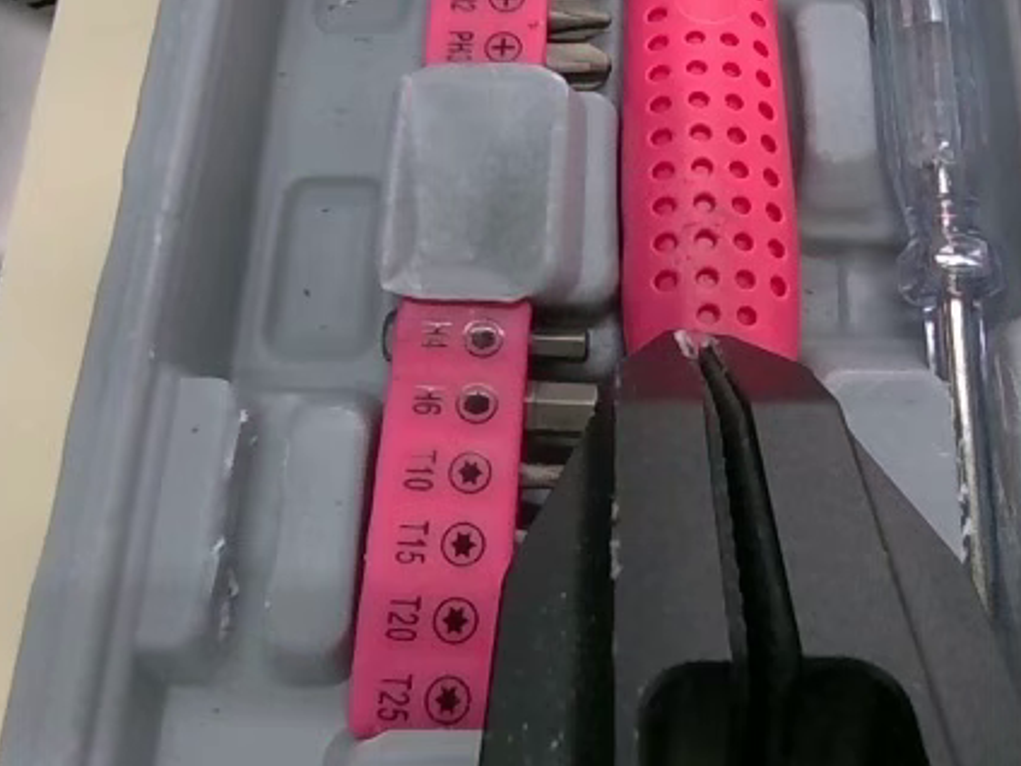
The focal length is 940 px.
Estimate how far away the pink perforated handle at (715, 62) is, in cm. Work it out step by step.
Physical size ≈ 2.0 cm
Edge pixels: (624, 64), (781, 61)
Size in the image = √((781 − 624)² + (64 − 61)²) = 157 px
Distance = focal length × physical size ÷ size in the image = 940 × 2.0 ÷ 157 = 12.0 cm
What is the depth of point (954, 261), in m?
0.115
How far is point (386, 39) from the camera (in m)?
0.132
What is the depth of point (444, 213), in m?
0.111
